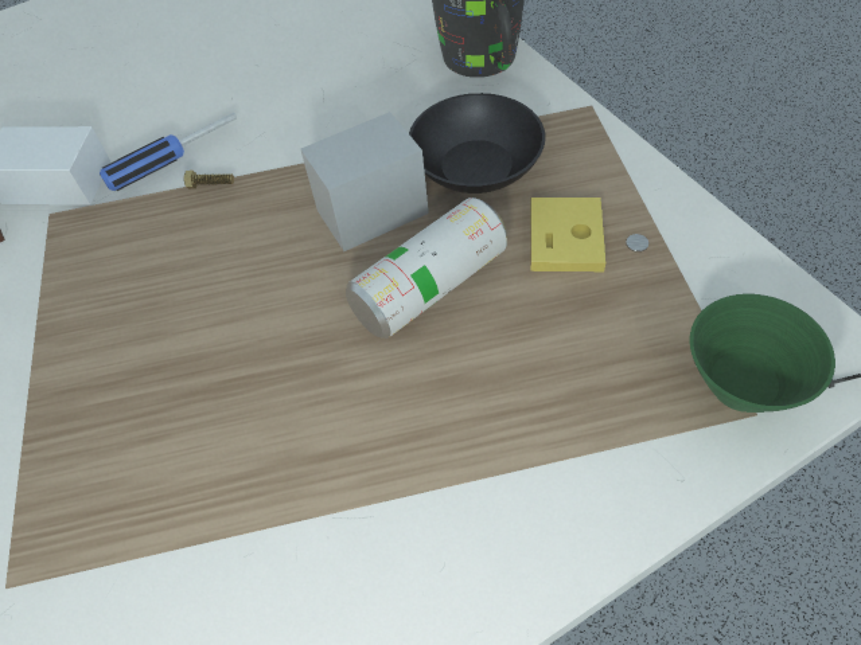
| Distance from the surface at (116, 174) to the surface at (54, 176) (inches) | 2.1 |
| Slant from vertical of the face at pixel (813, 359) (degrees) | 26 |
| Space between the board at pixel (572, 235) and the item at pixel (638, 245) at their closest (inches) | 0.8 |
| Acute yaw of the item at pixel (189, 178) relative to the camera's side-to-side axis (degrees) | 3 |
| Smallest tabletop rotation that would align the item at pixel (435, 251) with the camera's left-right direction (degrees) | 42 |
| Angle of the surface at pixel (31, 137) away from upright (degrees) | 90 |
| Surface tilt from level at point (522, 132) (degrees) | 52 |
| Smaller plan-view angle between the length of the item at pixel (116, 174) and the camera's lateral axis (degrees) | 37 |
